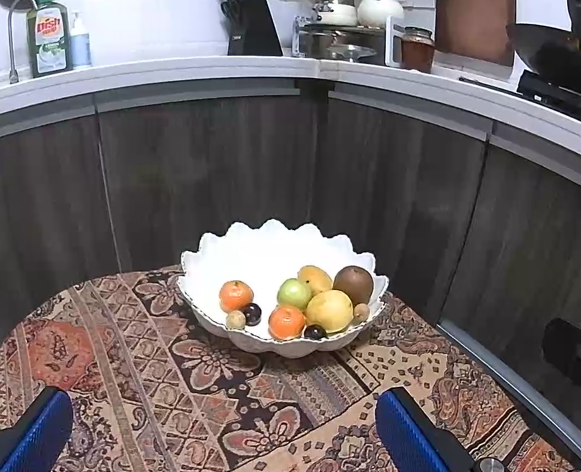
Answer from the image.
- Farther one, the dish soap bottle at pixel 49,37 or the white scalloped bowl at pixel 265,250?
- the dish soap bottle
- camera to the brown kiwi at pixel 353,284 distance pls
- 47.8 centimetres
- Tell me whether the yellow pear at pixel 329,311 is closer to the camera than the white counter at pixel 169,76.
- yes
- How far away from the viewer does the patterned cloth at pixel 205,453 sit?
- 30.5 centimetres
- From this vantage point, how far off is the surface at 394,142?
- 61.7 centimetres
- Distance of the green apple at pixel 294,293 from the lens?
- 48.6 centimetres
